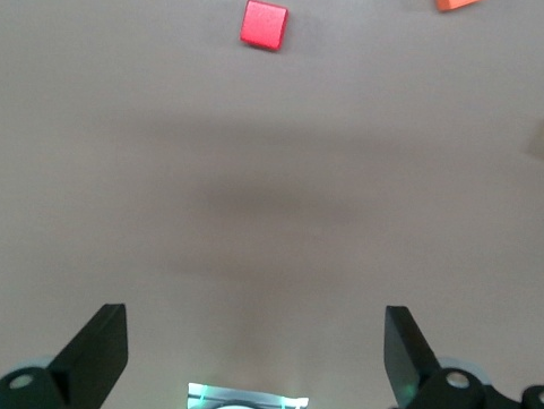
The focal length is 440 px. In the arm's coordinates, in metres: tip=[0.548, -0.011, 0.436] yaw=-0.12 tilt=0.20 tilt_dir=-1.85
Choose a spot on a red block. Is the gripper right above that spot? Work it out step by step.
Red block: pixel (265, 19)
Going straight down, the gripper lands at: (287, 102)
Gap right in the picture ≈ -0.024 m
Gap up in the picture ≈ 0.109 m
Picture right, in the arm's axes = (cos(yaw), sin(yaw)) = (cos(-0.12), sin(-0.12)) = (0.993, -0.120)
Picture up, in the arm's axes = (-sin(yaw), cos(yaw)) = (0.120, 0.993)
Move = gap right × picture right + gap up × picture up = -0.024 × (0.993, -0.120) + 0.109 × (0.120, 0.993) = (-0.011, 0.111) m
Target = tip + move = (0.548, -0.011) + (-0.011, 0.111) = (0.537, 0.100) m
Distance to move = √((-0.011)² + 0.111²) = 0.112 m
Lined up (within 0.02 m)? 0.112 ≥ 0.02, so no
